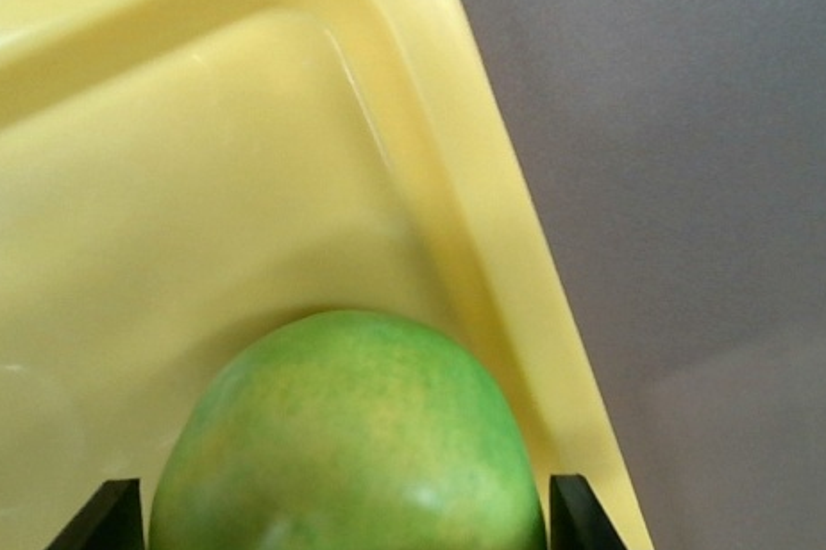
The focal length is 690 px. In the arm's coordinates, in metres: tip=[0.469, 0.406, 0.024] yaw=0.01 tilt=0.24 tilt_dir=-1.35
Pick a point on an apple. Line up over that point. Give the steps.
Apple: pixel (354, 504)
Where the gripper would land: (346, 490)
Offset right in the picture ≈ 0.002 m
Offset up in the picture ≈ 0.028 m (measured parallel to the ground, though from here the point appears below the landing spot)
Picture right, in the arm's axes = (cos(yaw), sin(yaw)) = (cos(0.01), sin(0.01)) = (1.000, 0.010)
Picture up, in the arm's axes = (-sin(yaw), cos(yaw)) = (-0.010, 1.000)
Move = offset right × picture right + offset up × picture up = 0.002 × (1.000, 0.010) + 0.028 × (-0.010, 1.000) = (0.002, 0.028) m
Goal = tip + move = (0.469, 0.406) + (0.002, 0.028) = (0.471, 0.434) m
Distance to move = √(0.002² + 0.028²) = 0.028 m
Lined up before the move (within 0.02 m)? 0.028 ≥ 0.02, so no
